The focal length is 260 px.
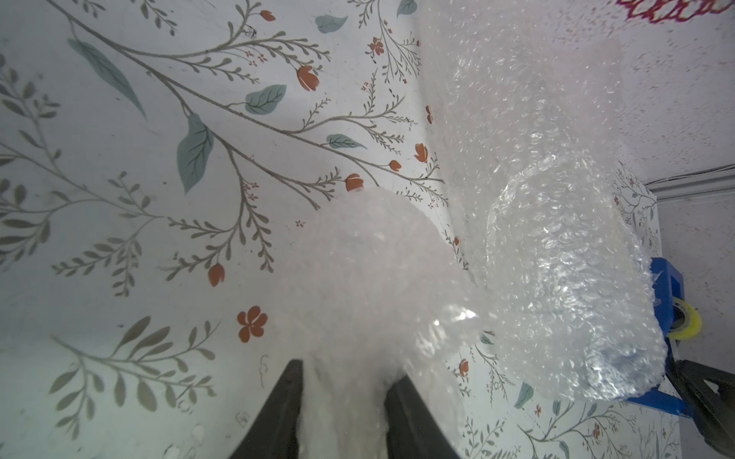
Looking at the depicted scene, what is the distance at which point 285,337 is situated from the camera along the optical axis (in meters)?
0.14

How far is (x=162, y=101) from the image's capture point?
0.13m

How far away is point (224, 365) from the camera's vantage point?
0.13 metres

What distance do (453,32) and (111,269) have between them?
0.24 m

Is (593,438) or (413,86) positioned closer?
(413,86)

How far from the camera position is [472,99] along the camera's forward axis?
0.581ft

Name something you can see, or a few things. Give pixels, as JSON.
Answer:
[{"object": "bubble wrap sheet", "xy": [358, 278]}]

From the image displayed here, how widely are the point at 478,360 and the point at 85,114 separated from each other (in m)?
0.28

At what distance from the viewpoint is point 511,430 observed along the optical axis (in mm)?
210

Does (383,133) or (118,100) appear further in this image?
(383,133)

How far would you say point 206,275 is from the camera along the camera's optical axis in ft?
0.42

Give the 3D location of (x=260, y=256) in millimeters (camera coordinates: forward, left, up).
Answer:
(141, 50, -15)

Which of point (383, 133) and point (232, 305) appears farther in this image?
point (383, 133)

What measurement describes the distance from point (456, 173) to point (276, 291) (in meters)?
0.15

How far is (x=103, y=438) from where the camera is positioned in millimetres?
106

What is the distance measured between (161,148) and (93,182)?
30 mm

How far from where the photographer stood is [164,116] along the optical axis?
12.9cm

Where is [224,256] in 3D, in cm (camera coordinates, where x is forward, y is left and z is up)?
(13.4, 6.5, -1.4)
